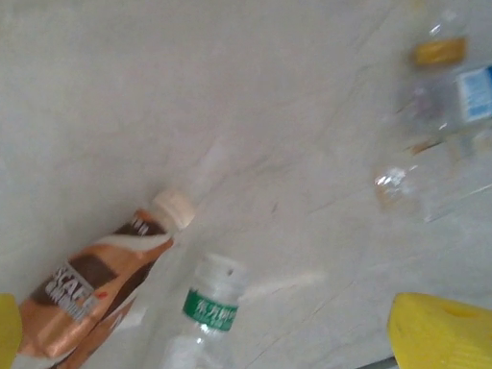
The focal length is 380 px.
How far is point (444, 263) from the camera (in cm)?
37.5
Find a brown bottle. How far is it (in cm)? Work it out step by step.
Pixel: (73, 312)
Opposite edges: (64, 263), (122, 319)
Size in pixels = sqrt((122 - 64)^2 + (319 - 263)^2) = 81 px
Physical size ≈ 5.4 cm
Depth = focal length * physical size / size in pixels = 380 * 5.4 / 81 = 25.3 cm
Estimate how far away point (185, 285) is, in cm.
31.1
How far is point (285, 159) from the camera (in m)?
0.33
